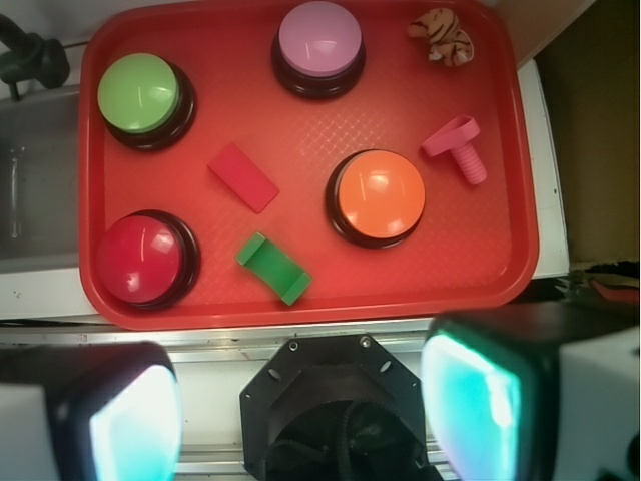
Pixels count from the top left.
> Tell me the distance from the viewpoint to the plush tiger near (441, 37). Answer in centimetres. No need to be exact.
28 cm.
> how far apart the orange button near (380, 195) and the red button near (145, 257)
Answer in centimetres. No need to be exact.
19 cm.
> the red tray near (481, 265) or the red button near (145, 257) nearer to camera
The red button.
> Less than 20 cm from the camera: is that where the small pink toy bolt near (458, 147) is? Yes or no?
No.
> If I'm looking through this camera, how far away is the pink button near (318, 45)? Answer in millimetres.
281 mm.
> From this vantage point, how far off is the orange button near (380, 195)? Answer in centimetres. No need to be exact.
27 cm.
